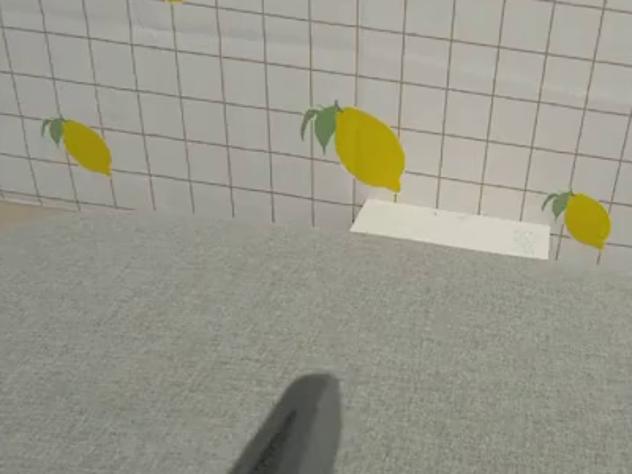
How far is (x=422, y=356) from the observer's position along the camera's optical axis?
300mm

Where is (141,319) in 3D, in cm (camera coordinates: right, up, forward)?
(-7.1, -3.5, 33.5)

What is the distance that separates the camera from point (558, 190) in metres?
0.855

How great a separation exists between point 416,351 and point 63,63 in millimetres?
764

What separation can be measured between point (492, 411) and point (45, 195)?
88.0 cm

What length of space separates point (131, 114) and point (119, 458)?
0.750 m

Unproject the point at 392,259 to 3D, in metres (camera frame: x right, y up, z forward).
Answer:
(0.037, -0.011, 0.379)

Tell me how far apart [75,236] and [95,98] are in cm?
59.2

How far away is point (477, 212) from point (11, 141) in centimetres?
56.6

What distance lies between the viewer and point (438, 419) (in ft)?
0.870

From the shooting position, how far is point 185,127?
95.0cm

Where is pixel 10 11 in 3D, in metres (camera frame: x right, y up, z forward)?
(-0.325, 0.240, 0.945)

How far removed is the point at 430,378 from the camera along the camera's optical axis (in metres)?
0.286

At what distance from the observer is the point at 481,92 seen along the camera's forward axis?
32.75 inches

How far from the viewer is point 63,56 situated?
952mm

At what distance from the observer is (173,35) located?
2.964 ft

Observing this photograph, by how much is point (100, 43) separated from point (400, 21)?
1.100ft

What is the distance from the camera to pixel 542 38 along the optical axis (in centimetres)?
79.0
